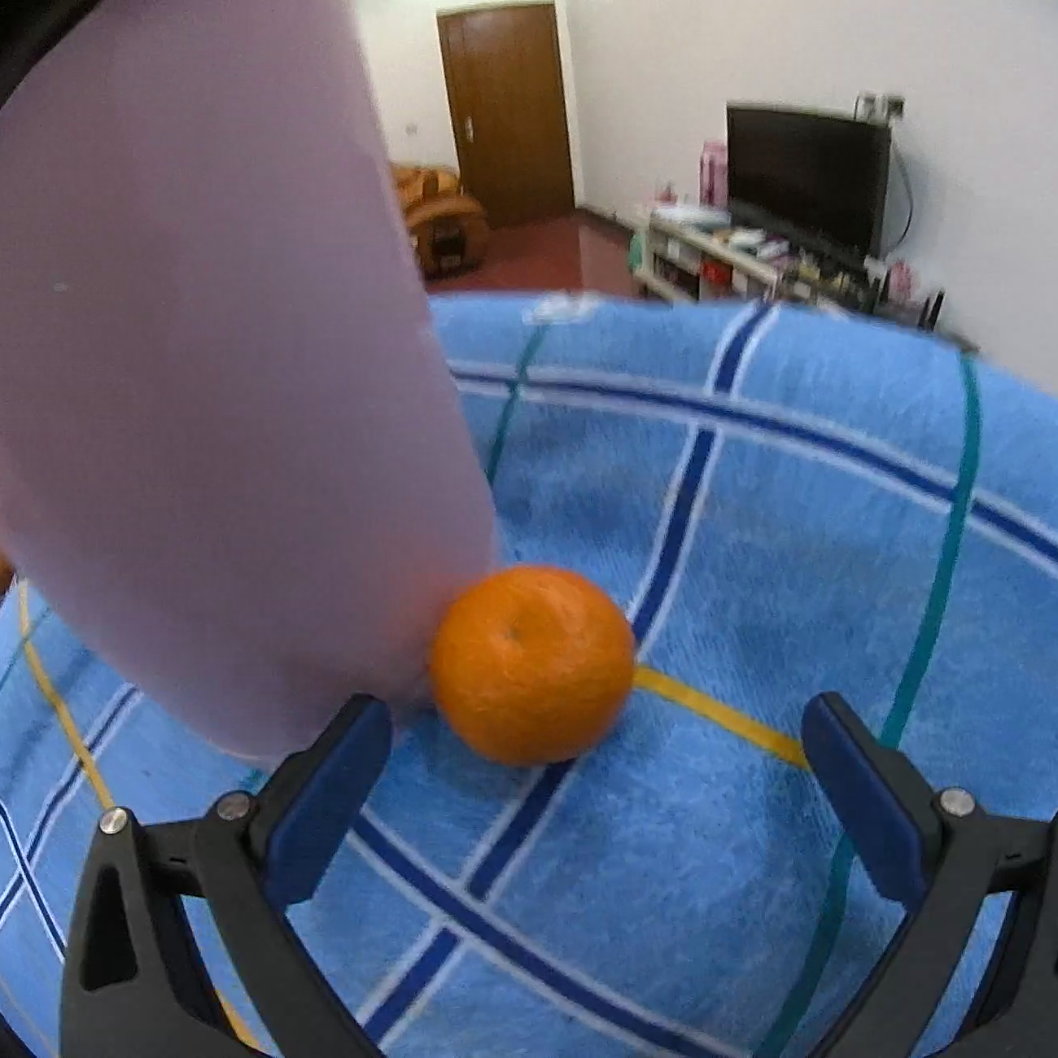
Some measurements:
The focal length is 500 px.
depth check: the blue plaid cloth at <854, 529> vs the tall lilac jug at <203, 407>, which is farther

The blue plaid cloth is further away.

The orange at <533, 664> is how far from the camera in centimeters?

9.6 cm, roughly.

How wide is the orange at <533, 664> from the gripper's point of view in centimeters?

Around 4.5 cm across.

